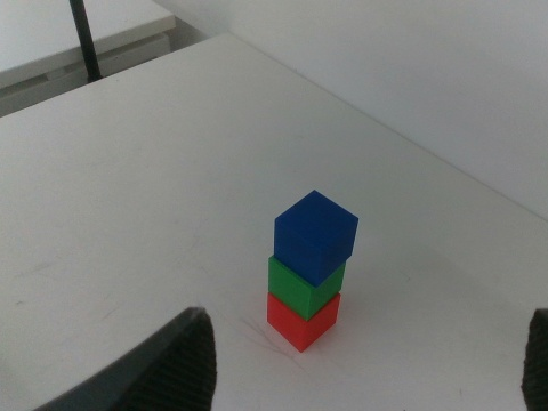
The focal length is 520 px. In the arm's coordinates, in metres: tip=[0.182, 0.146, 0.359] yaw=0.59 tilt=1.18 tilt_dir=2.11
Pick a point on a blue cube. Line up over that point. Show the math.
Blue cube: pixel (316, 226)
Spot straight below the gripper: below the image
Gap right in the image ≈ -0.006 m
Gap up in the image ≈ 0.225 m
Image right, in the arm's axes = (cos(yaw), sin(yaw)) = (cos(0.59), sin(0.59)) = (0.831, 0.556)
Image up, in the arm's axes = (-sin(yaw), cos(yaw)) = (-0.556, 0.831)
Move = gap right × image right + gap up × image up = -0.006 × (0.831, 0.556) + 0.225 × (-0.556, 0.831) = (-0.130, 0.184) m
Target = tip + move = (0.182, 0.146) + (-0.130, 0.184) = (0.052, 0.330) m
Distance to move = √((-0.130)² + 0.184²) = 0.225 m
Already lined up (within 0.02 m)? 0.225 ≥ 0.02, so no
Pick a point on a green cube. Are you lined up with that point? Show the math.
Green cube: pixel (304, 297)
Spot straight below the gripper: below the image
Gap right in the image ≈ -0.009 m
Gap up in the image ≈ 0.208 m
Image right, in the arm's axes = (cos(yaw), sin(yaw)) = (cos(0.59), sin(0.59)) = (0.831, 0.556)
Image up, in the arm's axes = (-sin(yaw), cos(yaw)) = (-0.556, 0.831)
Move = gap right × image right + gap up × image up = -0.009 × (0.831, 0.556) + 0.208 × (-0.556, 0.831) = (-0.123, 0.168) m
Target = tip + move = (0.182, 0.146) + (-0.123, 0.168) = (0.059, 0.314) m
Distance to move = √((-0.123)² + 0.168²) = 0.208 m
Lined up (within 0.02 m)? 0.208 ≥ 0.02, so no
